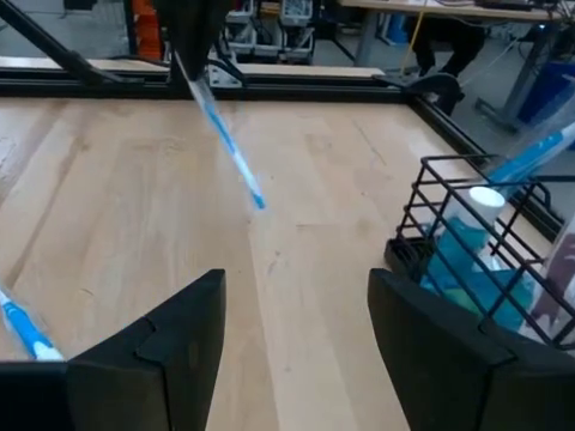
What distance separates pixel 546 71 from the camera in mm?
2542

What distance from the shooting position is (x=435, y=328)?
74mm

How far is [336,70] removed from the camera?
745 millimetres

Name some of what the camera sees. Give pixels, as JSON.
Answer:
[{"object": "black wire basket", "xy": [497, 259]}]

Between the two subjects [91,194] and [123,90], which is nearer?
[91,194]

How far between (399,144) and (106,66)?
49.1 cm

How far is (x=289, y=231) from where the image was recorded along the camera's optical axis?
0.366 metres

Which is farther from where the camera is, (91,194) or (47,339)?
(91,194)

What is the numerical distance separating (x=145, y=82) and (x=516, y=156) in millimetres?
502

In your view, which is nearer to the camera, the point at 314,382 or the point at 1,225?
the point at 314,382

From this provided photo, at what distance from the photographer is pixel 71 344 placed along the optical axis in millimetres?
247

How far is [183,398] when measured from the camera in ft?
0.216

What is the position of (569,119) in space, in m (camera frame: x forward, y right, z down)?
(0.242, 0.168, -0.058)

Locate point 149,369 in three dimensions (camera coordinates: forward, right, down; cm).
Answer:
(5.4, -2.0, 2.2)

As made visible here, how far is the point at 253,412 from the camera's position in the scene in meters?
0.230

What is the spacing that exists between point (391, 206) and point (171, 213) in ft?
0.745

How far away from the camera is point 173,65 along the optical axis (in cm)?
56.8

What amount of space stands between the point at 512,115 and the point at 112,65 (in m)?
2.791
